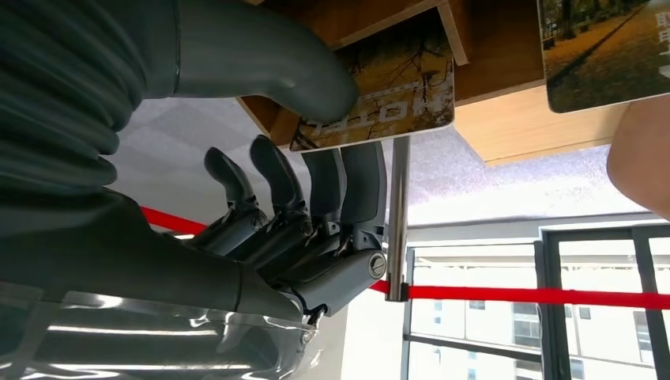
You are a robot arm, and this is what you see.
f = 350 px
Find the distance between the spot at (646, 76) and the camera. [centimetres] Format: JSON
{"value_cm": 6.9}
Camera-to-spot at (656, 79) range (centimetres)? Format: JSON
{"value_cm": 6.8}
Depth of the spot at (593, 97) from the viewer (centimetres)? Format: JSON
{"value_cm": 7.2}
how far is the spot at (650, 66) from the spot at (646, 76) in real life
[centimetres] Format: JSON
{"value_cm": 0.2}
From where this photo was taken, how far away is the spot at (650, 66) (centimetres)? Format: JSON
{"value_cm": 6.9}
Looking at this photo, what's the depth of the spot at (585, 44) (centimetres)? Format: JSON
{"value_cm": 7.5}
